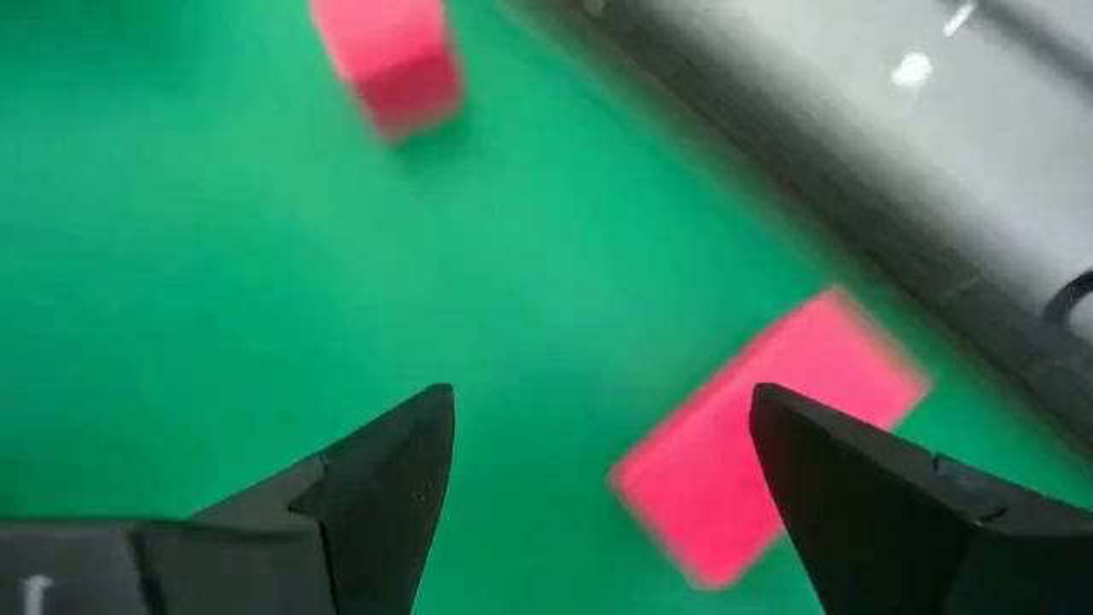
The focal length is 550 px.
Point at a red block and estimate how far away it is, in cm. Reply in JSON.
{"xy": [385, 35], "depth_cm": 13.9}
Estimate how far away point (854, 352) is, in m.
0.117
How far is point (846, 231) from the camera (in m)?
0.151
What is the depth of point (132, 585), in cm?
3.5
